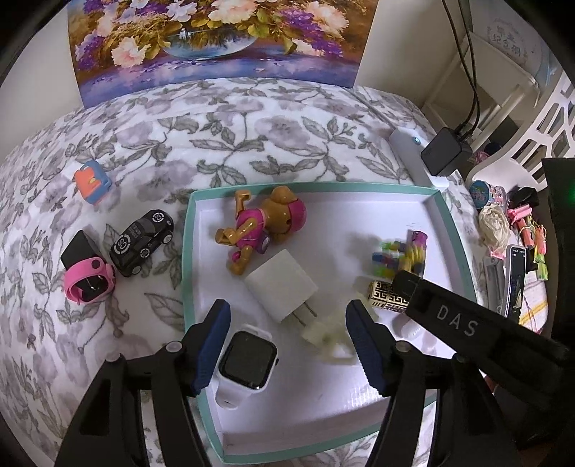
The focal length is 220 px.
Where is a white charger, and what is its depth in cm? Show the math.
Position in the image: (282, 287)
Endpoints: (263, 264), (298, 307)
Span in the image = √((298 - 263)² + (307 - 264)²) = 55 px
Actual span ≈ 4.2 cm
Depth = focal length · actual span / span in the image = 220 · 4.2 / 55 = 16.8 cm
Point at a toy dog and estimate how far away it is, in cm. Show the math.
Position in the image: (259, 226)
Endpoints: (223, 244), (292, 191)
Span in the image = √((292 - 223)² + (244 - 191)²) = 87 px
Actual span ≈ 7.1 cm
Depth = focal length · actual span / span in the image = 220 · 7.1 / 87 = 18.0 cm
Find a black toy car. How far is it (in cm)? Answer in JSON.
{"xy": [142, 241], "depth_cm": 16.4}
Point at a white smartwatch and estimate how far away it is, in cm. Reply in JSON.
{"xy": [246, 363], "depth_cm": 11.4}
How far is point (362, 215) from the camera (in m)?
0.23
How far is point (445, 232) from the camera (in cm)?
22.9
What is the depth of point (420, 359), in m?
0.07
